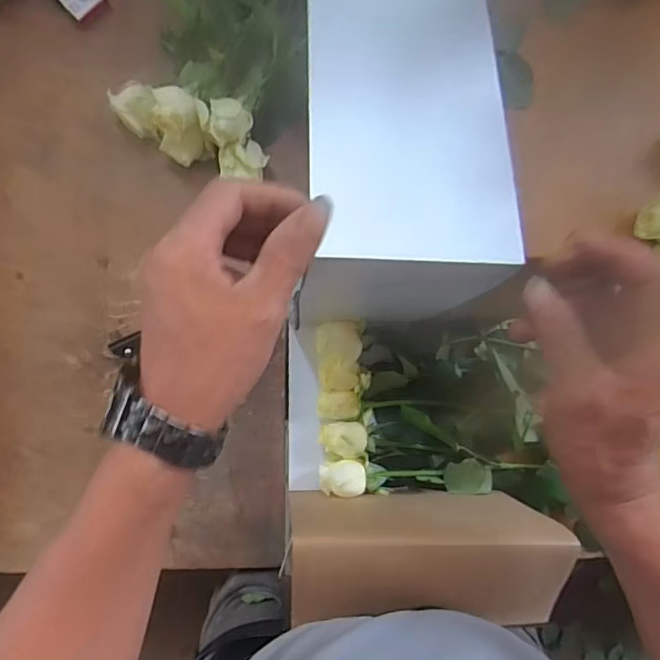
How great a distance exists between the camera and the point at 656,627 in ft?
1.016

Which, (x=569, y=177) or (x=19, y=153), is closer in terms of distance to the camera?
(x=19, y=153)

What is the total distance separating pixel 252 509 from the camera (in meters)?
0.543

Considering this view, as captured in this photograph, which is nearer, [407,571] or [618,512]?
[618,512]

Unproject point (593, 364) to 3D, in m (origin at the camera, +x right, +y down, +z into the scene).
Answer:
(0.130, 0.018, 0.270)

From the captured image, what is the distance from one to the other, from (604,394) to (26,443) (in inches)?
20.97

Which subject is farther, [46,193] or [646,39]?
[646,39]

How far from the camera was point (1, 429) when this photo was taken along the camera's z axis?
1.721 ft

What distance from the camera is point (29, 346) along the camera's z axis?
1.769ft

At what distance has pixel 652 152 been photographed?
1.947 ft

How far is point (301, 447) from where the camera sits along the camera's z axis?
0.517 m

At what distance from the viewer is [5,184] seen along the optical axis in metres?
0.528

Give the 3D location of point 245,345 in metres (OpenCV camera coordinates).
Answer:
(-0.039, 0.008, 0.244)

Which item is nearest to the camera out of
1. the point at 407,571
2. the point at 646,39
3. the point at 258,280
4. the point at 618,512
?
the point at 258,280

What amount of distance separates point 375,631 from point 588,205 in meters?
0.497

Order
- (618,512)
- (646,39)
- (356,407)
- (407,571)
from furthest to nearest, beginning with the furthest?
1. (646,39)
2. (356,407)
3. (407,571)
4. (618,512)

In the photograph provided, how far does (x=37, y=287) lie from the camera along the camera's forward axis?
21.28 inches

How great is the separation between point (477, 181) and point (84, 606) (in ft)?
1.066

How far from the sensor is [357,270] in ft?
1.599

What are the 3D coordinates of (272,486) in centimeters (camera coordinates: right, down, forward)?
(-6.1, 16.6, 54.5)

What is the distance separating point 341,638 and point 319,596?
4.7cm

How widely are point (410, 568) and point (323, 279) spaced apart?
0.855 ft

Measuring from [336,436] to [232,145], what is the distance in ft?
0.960
